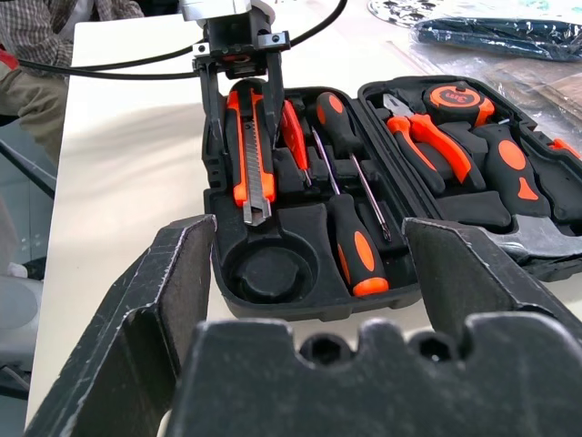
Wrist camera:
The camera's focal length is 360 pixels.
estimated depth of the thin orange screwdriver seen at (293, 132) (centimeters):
30.9
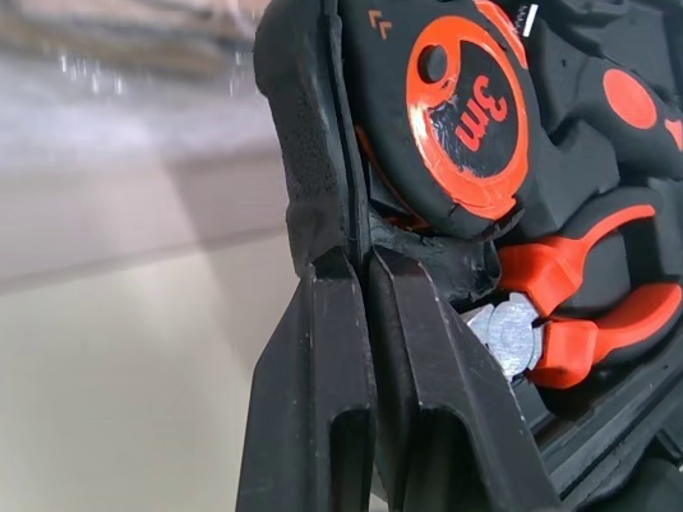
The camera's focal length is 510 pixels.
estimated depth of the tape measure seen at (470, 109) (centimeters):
11.1
